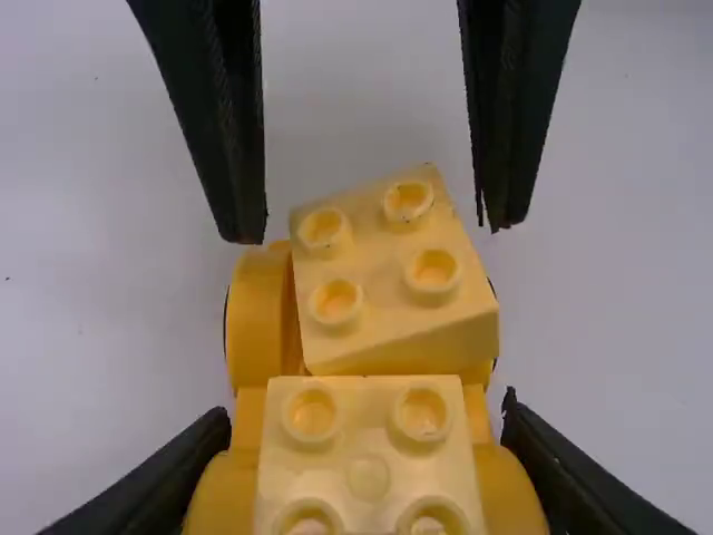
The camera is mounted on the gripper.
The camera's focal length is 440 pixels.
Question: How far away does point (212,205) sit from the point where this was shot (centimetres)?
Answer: 7.6 cm

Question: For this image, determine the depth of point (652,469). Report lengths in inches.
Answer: 4.1 in

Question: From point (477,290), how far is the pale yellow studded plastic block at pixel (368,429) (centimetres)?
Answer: 2.9 cm

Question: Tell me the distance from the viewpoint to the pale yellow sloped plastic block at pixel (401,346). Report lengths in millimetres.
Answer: 72 mm

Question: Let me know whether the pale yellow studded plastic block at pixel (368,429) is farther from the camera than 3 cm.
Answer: yes

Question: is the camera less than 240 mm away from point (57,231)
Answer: yes

